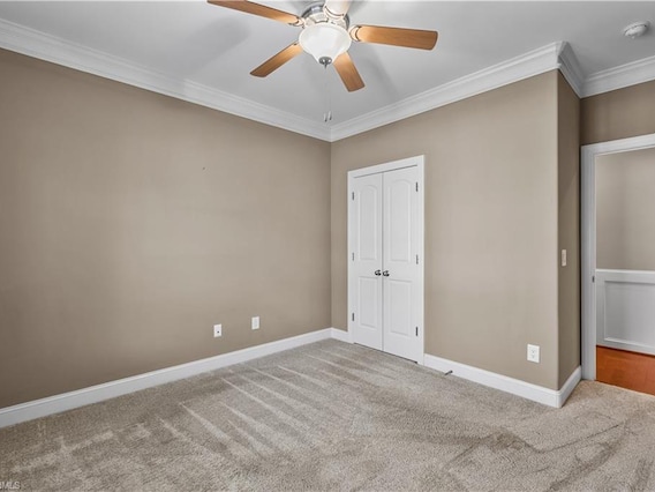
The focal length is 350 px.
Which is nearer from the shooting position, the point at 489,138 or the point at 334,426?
the point at 334,426

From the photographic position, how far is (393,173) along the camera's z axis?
377 centimetres

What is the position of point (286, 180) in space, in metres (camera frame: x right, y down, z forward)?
(-0.46, -0.75, 4.02)

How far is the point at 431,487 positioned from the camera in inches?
69.0

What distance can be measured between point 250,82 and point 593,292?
3.64 m

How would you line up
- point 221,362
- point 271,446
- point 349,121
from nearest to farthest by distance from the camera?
point 271,446, point 221,362, point 349,121

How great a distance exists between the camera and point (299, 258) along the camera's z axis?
4168mm

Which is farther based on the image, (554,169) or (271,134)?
(271,134)

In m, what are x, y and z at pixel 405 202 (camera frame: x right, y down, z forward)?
(0.83, -0.46, 3.66)

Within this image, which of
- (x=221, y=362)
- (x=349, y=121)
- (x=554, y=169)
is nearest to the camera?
(x=554, y=169)

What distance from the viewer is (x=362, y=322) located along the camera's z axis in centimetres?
412

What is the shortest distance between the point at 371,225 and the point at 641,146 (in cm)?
247

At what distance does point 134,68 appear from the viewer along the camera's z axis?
291 cm

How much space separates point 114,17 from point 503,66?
2862 mm

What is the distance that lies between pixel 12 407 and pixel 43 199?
1.43 meters

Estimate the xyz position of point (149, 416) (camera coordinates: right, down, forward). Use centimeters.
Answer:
(-126, 121, 253)

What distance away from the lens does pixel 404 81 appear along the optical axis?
3.13 m

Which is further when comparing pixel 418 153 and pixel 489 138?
pixel 418 153

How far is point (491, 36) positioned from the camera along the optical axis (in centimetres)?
243

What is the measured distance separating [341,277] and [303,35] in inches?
116

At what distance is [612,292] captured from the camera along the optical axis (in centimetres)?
408

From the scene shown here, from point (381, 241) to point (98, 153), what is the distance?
8.96ft

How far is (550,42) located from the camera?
2.47 metres
